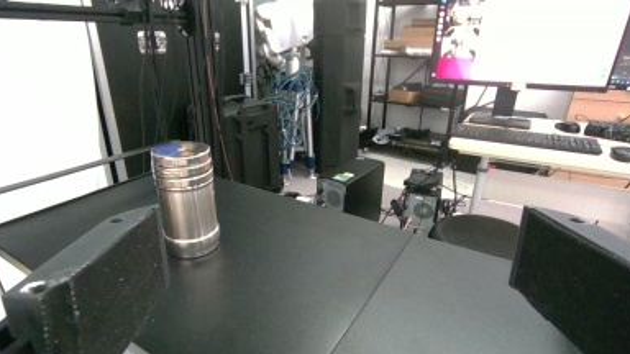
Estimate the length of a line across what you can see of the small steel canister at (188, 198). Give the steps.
Physical size: about 3.8 cm
Edges: (159, 203), (214, 194)
Size in pixels = sqrt((214 - 159)^2 + (203 - 194)^2) = 56 px
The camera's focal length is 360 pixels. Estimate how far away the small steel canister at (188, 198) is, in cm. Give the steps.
Distance = focal length * physical size / size in pixels = 360 * 3.8 / 56 = 24.4 cm
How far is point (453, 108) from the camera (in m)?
2.56
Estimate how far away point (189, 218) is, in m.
0.25
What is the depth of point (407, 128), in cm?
311.5
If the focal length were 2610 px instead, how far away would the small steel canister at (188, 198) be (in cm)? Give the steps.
Distance = focal length * physical size / size in pixels = 2610 * 3.8 / 56 = 177.1 cm
